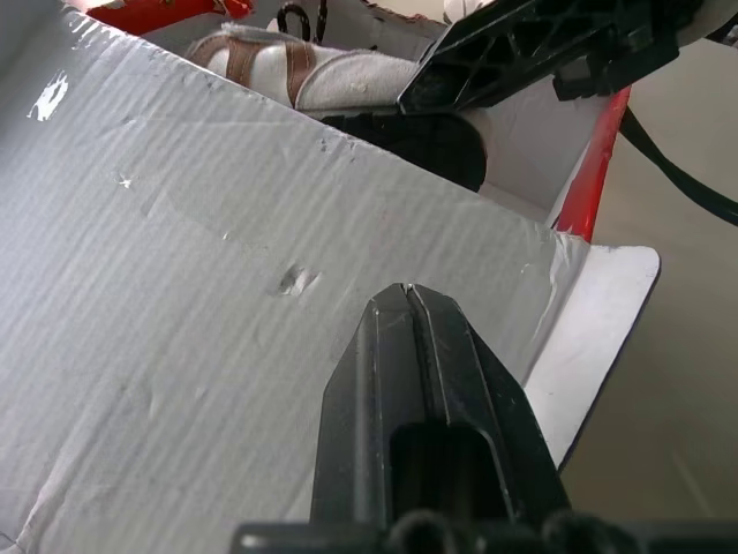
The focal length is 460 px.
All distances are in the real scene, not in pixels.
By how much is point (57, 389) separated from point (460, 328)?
0.099m

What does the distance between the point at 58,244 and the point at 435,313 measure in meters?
0.104

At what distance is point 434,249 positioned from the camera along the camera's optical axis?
0.118 meters

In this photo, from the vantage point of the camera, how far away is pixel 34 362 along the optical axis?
11.1 cm

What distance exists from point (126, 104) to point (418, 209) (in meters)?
0.091

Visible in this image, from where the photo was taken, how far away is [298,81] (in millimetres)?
139

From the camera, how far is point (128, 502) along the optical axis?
101 mm

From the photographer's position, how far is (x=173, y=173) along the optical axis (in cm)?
12.2

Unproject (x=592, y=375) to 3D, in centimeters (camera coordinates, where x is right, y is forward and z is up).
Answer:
(4.3, 8.8, -1.9)

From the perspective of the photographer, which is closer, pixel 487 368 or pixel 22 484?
pixel 487 368

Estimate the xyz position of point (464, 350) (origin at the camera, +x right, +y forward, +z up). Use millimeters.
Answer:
(14, 67, -11)

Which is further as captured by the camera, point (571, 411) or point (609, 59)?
point (609, 59)

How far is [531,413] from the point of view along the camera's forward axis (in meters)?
0.062

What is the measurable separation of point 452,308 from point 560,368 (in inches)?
1.29

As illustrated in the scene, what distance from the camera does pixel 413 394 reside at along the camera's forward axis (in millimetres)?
63

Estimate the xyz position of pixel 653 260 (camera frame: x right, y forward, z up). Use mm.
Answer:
(57, 90, 4)

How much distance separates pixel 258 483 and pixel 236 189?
0.072 metres

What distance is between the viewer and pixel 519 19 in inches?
4.85

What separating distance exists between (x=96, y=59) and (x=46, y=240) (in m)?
0.058

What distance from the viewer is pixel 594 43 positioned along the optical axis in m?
0.129

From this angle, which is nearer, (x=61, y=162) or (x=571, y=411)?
(x=571, y=411)
